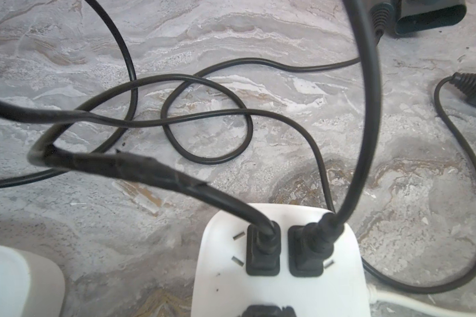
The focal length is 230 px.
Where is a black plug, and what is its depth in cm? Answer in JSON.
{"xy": [261, 265], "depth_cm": 11.7}
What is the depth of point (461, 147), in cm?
22.9
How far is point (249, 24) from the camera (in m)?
0.263
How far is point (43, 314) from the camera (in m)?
0.115
